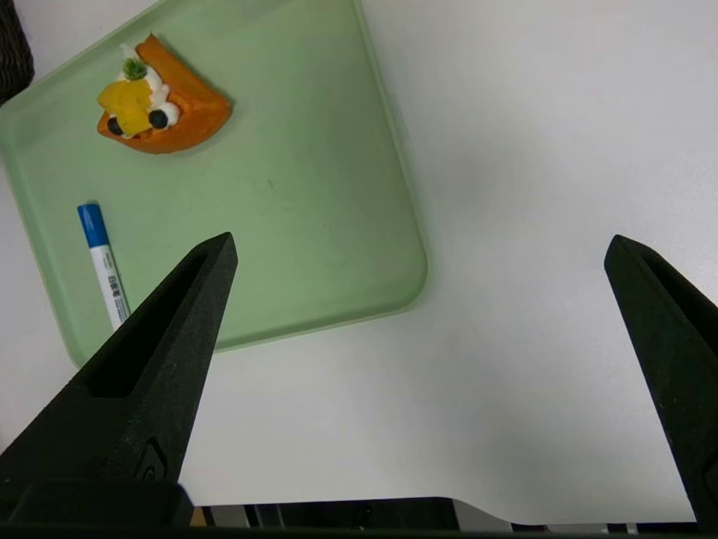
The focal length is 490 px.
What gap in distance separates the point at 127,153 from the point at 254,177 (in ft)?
0.430

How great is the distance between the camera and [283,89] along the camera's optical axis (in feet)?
1.149

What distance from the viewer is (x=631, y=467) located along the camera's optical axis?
294 millimetres

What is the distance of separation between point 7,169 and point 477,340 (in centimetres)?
46.3

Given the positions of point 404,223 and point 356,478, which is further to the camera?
point 356,478

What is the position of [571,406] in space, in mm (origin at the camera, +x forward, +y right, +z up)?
(303, 136, -88)

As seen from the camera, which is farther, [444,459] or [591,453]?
[444,459]

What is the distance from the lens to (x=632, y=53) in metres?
0.261

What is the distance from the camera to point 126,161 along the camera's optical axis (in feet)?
1.386

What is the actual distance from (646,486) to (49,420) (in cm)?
33.4

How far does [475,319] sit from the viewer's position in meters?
0.320

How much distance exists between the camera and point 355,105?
0.330 m

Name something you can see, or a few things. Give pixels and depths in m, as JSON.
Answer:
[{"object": "orange tart", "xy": [153, 101], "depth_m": 0.338}, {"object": "green tray", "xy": [298, 172], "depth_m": 0.356}, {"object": "blue-capped marker", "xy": [101, 259], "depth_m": 0.435}]

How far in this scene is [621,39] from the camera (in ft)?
0.858

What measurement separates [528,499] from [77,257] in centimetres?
44.1

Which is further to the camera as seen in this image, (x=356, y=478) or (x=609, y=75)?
(x=356, y=478)

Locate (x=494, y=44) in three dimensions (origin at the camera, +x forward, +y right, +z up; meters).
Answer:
(0.290, 0.082, 0.136)

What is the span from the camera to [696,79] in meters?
0.250
